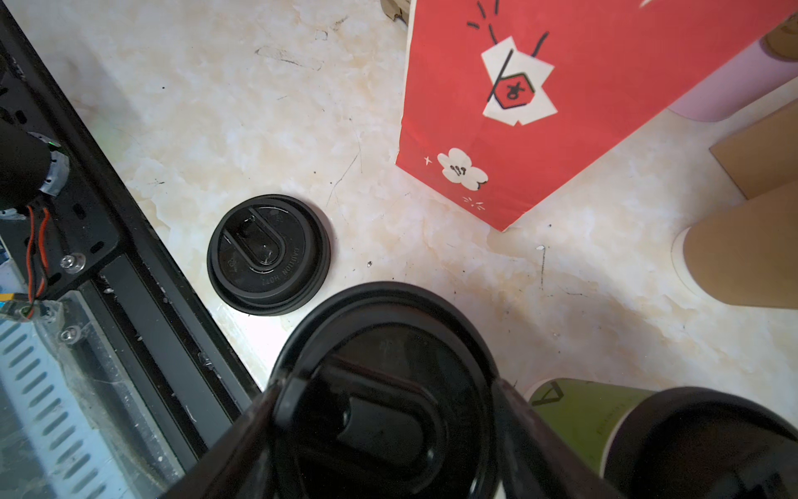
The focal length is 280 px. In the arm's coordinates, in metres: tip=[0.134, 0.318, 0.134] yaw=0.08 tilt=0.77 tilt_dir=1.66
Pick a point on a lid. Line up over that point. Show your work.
Lid: pixel (270, 241)
Spot straight below the gripper: (386, 359)
Error right in the picture ≈ -0.085 m
Error up in the picture ≈ 0.080 m
Picture right, in the arm's axes = (cos(yaw), sin(yaw)) = (cos(0.08), sin(0.08)) = (0.997, 0.080)
Picture up, in the arm's axes = (-sin(yaw), cos(yaw)) = (-0.080, 0.997)
Move = error right × picture right + error up × picture up = -0.085 × (0.997, 0.080) + 0.080 × (-0.080, 0.997) = (-0.091, 0.073) m
Target = tip + move = (0.134, 0.318) + (-0.091, 0.073) = (0.043, 0.391) m
Distance to move = √((-0.091)² + 0.073²) = 0.117 m
Already lined up (within 0.02 m)? 0.117 ≥ 0.02, so no
